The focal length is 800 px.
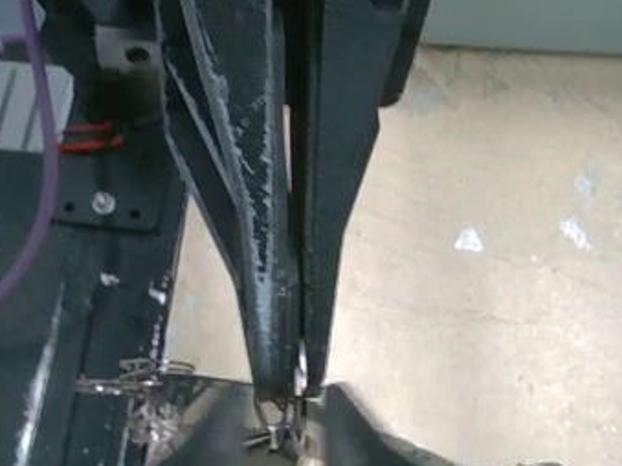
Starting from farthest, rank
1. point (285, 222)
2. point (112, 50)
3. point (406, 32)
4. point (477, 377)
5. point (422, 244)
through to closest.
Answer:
point (422, 244) → point (477, 377) → point (112, 50) → point (406, 32) → point (285, 222)

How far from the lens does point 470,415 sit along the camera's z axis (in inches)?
18.02

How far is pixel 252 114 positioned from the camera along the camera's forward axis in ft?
0.469

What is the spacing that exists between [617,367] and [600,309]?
0.037 m

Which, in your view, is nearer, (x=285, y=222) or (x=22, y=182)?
(x=285, y=222)

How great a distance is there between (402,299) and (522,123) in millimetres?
158

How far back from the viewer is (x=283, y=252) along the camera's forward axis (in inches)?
5.91

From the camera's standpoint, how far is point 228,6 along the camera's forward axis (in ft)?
0.450

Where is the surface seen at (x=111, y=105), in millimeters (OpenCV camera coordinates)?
(-124, -79, 491)

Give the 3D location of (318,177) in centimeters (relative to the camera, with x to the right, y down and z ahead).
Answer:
(0.1, -1.0, 14.9)

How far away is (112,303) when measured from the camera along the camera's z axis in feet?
1.529

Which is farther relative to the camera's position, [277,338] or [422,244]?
[422,244]

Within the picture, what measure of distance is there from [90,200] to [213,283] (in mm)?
92

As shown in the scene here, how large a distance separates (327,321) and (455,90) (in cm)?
42.5

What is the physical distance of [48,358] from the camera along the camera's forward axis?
17.57 inches

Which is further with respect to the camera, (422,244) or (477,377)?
(422,244)

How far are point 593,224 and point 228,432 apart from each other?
45.3 centimetres

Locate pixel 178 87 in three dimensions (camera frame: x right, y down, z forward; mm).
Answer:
(-29, -32, 177)

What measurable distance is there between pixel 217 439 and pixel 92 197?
15.97 inches

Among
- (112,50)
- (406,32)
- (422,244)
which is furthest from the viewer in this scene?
(422,244)

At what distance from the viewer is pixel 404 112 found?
544 mm

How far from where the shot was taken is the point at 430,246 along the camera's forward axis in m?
0.502

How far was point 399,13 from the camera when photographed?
14.4 cm
